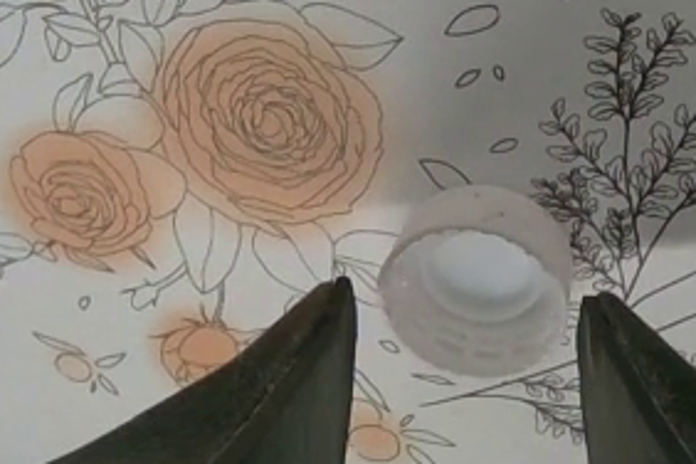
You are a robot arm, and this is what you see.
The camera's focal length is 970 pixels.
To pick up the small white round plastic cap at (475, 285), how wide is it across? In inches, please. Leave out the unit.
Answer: 1.1
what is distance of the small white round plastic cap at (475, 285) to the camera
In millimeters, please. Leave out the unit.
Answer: 146
